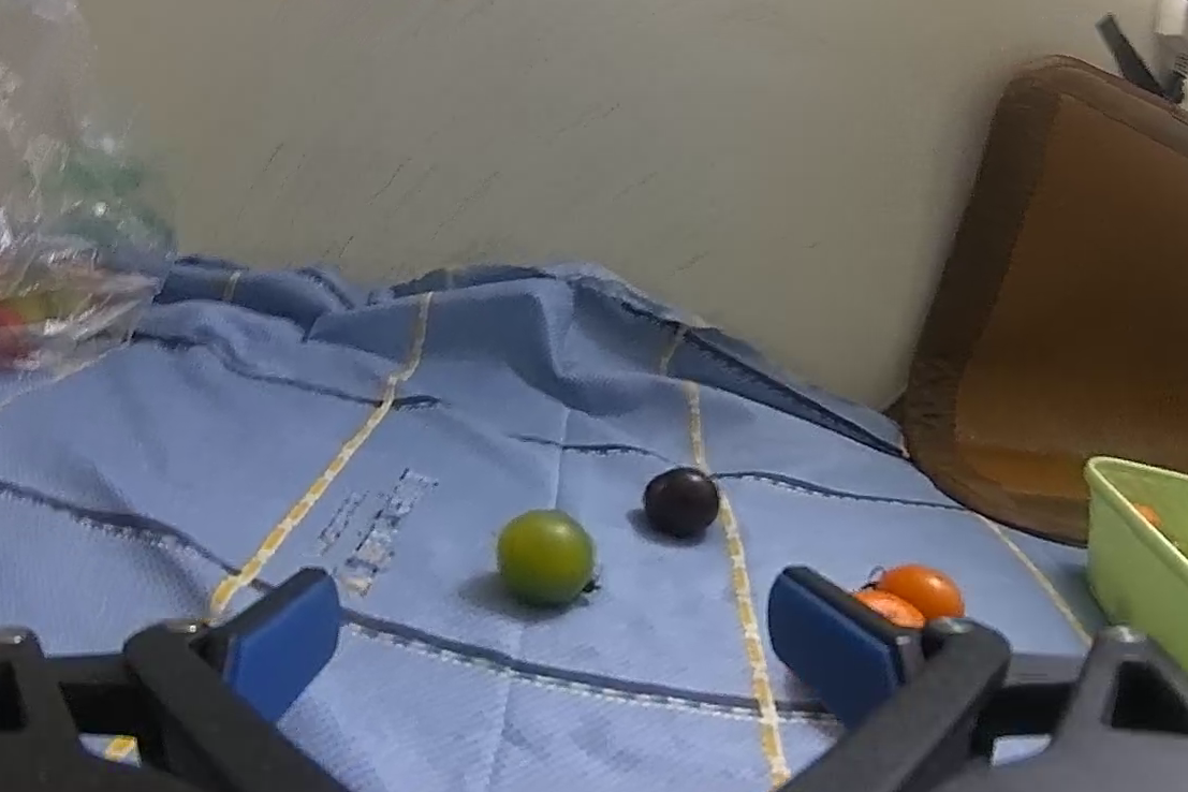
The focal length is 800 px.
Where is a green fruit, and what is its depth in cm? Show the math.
Position in the image: (543, 556)
Edge pixels: (496, 559), (596, 559)
Size in pixels = 596 - 496 = 100 px
Real size ~ 3.1 cm
Distance from the camera = focal length * real size / size in pixels = 800 * 3.1 / 100 = 24.8 cm
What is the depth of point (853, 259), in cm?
46.6
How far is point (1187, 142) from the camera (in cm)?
40.5
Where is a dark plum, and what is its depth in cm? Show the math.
Position in the image: (682, 500)
Edge pixels: (643, 491), (717, 515)
Size in pixels = sqrt((717 - 643)**2 + (515 - 491)**2) = 78 px
Real size ~ 3.0 cm
Distance from the camera = focal length * real size / size in pixels = 800 * 3.0 / 78 = 30.8 cm
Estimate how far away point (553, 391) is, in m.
0.427
